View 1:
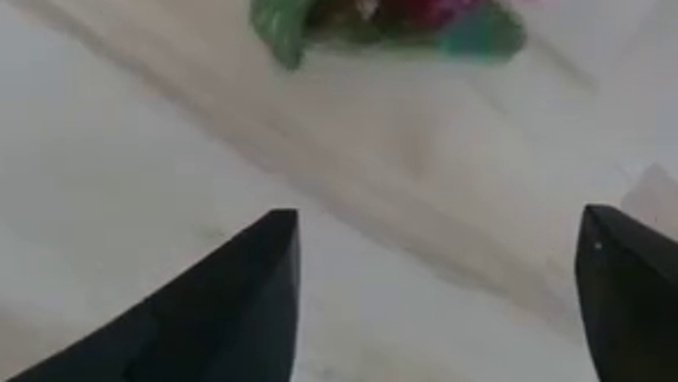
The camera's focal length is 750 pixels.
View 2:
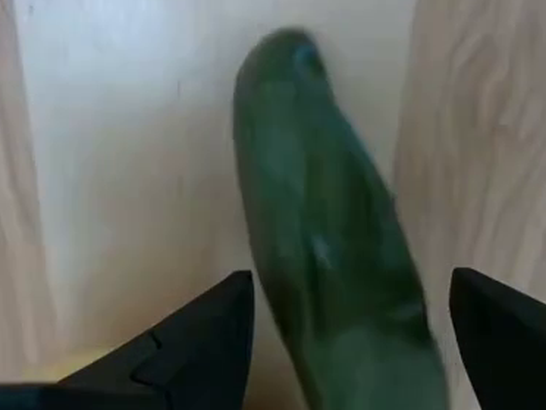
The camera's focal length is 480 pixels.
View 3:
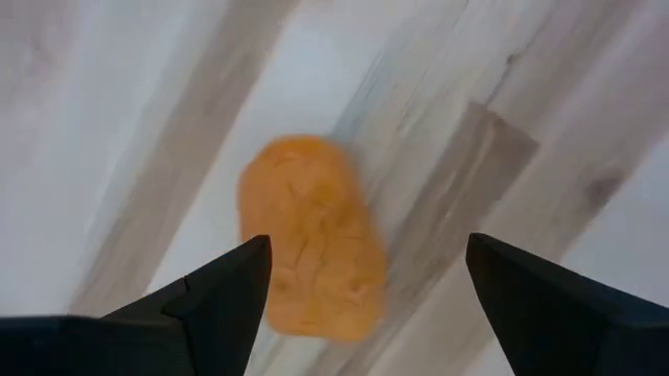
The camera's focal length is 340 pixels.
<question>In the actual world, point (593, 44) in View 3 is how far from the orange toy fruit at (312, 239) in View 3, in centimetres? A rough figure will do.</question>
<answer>around 15 cm</answer>
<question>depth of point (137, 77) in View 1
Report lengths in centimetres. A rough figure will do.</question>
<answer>around 20 cm</answer>
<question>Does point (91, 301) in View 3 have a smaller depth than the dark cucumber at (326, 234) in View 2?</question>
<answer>no</answer>
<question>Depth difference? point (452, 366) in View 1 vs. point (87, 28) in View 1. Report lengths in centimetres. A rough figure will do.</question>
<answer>around 5 cm</answer>
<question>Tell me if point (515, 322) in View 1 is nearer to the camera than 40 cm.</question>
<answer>yes</answer>
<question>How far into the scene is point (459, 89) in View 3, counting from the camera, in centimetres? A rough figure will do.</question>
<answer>around 16 cm</answer>
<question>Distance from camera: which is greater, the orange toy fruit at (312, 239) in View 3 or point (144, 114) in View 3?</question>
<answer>point (144, 114) in View 3</answer>
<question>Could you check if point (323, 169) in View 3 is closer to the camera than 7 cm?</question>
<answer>no</answer>
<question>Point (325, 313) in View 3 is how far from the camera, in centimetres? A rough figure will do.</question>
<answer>around 13 cm</answer>
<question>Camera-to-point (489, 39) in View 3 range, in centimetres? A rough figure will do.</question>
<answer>around 15 cm</answer>
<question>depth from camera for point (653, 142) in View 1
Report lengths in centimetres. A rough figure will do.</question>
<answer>around 23 cm</answer>
